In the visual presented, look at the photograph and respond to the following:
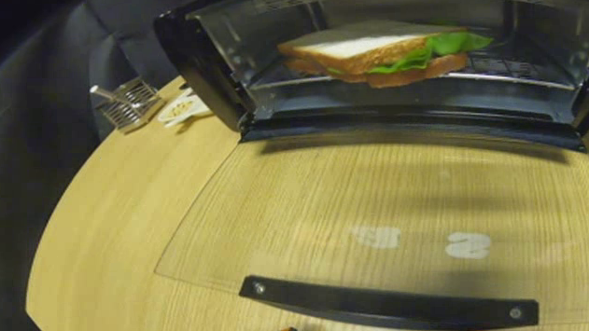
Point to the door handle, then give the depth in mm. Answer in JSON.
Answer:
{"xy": [389, 306], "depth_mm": 137}

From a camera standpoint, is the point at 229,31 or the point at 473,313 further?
the point at 229,31

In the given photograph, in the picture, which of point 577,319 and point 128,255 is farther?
point 128,255

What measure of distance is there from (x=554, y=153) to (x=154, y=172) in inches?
16.23

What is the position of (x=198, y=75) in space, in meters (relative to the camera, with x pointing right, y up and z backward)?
(-0.078, 0.083, -0.222)

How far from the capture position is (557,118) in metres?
0.162

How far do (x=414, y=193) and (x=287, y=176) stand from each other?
4.04 inches

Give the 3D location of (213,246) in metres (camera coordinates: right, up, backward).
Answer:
(-0.065, -0.067, -0.223)

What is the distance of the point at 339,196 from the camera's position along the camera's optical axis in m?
0.212

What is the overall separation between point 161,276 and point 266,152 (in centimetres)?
15.5

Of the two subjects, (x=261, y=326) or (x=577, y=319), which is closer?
(x=577, y=319)

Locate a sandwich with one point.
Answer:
(380, 52)

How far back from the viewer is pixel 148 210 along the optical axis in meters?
0.302

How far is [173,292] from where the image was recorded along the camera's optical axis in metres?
0.206

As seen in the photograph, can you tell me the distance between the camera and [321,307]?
0.150m

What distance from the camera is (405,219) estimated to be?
0.177 metres

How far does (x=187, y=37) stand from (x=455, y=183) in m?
0.224

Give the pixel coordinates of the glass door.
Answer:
(296, 211)

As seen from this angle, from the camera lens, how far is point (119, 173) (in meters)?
0.417

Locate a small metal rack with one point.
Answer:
(128, 103)

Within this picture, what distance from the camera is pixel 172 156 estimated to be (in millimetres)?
368
